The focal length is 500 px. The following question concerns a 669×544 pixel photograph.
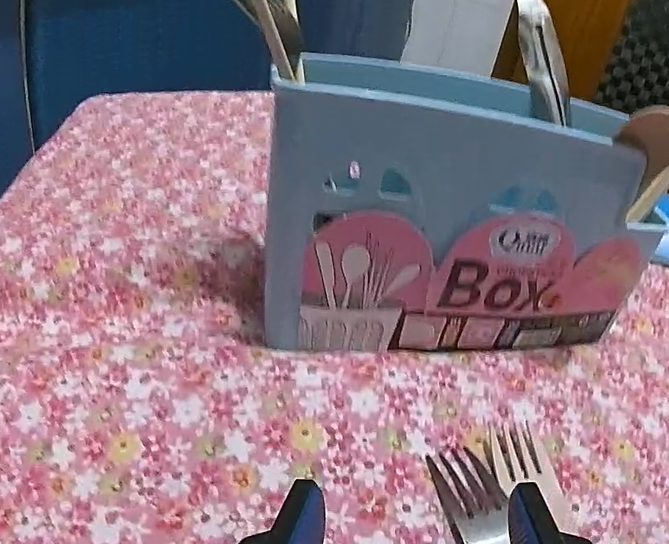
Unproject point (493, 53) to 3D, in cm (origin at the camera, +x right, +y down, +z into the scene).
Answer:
(45.1, -69.5, 137.3)

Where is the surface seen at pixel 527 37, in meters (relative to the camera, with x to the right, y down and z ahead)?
(0.085, -0.117, 0.206)

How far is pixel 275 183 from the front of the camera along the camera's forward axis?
17.7cm

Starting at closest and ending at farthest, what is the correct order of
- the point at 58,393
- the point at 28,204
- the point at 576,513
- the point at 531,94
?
the point at 576,513
the point at 58,393
the point at 531,94
the point at 28,204

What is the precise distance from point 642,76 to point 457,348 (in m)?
1.350

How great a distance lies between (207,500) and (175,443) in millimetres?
27

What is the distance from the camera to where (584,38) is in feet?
3.707

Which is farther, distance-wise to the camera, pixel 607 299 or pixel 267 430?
pixel 607 299

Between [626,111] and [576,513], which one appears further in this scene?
[626,111]

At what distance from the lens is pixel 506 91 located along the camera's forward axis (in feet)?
0.707

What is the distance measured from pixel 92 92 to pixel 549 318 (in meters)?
0.588

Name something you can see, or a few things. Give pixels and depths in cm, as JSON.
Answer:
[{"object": "flowered counter", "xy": [120, 396], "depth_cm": 18.1}, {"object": "metal fork", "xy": [478, 517], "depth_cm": 15.1}]

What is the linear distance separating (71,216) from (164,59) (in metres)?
0.465

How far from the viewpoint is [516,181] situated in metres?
0.171

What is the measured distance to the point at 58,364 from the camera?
190mm

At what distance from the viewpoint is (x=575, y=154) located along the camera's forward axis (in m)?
0.165

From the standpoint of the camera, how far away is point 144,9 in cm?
55.6

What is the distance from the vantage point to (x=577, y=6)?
1087 mm
